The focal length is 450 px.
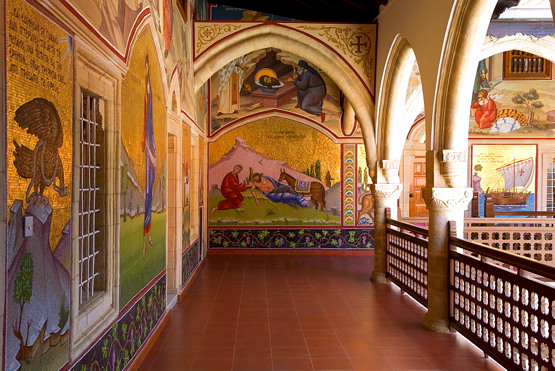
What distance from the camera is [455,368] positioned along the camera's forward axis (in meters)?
4.52

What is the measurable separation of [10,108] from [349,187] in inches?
424

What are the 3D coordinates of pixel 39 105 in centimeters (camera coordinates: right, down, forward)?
(-125, -42, 234)

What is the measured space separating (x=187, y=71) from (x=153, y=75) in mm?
2602

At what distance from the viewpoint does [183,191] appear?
7.74m

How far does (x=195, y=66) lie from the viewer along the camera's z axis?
27.2 feet

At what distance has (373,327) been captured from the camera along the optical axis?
5.81m

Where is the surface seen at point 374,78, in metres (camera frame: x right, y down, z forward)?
(1.86, -2.05, 8.51)

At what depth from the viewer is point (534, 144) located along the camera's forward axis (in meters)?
12.8

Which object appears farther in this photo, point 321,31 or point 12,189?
point 321,31

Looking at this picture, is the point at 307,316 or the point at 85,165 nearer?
the point at 85,165

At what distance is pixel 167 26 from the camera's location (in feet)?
19.6

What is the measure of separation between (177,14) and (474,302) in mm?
5742

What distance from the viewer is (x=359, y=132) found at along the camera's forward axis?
12219 millimetres

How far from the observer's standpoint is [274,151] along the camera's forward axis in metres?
12.1

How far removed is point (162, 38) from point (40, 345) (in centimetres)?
425

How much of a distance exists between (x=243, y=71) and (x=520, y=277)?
895cm

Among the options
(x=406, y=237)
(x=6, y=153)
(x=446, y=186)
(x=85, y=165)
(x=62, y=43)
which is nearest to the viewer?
(x=6, y=153)

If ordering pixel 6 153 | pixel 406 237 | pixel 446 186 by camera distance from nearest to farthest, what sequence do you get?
1. pixel 6 153
2. pixel 446 186
3. pixel 406 237

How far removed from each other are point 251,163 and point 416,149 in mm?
4850

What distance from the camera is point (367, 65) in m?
8.51

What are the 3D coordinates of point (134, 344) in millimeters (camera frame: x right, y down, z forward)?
(-1401, 1553, 4352)
